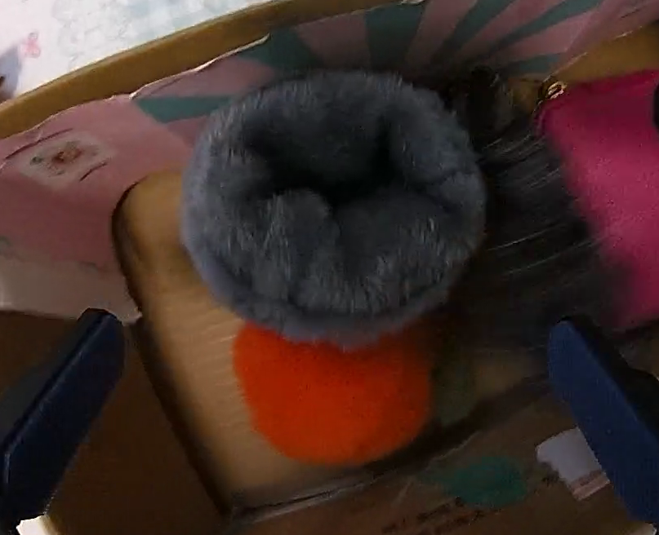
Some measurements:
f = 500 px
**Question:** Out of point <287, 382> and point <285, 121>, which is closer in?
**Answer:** Point <285, 121>.

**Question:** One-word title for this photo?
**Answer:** Fluffy

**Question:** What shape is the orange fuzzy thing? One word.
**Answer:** Round

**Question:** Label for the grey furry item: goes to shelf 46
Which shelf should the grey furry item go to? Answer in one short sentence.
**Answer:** It should go to shelf 46.

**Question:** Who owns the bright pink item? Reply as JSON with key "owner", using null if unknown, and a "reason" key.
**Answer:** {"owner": null, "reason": "The photo can't show who owns it."}

